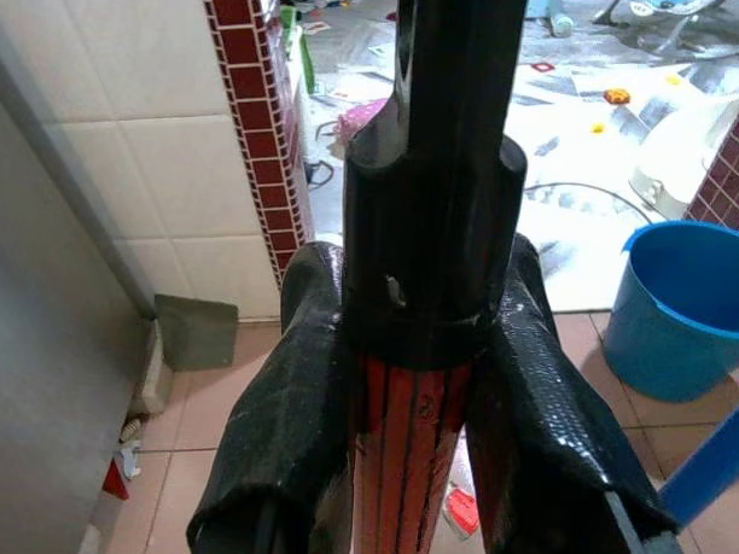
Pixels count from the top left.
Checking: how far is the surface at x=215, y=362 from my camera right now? 101.3 cm
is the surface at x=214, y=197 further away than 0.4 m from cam yes
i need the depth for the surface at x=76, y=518 71.7 cm
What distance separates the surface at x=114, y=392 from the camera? 83.6 cm
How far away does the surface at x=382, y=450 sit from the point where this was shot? 8.8 cm
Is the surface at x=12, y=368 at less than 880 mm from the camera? yes
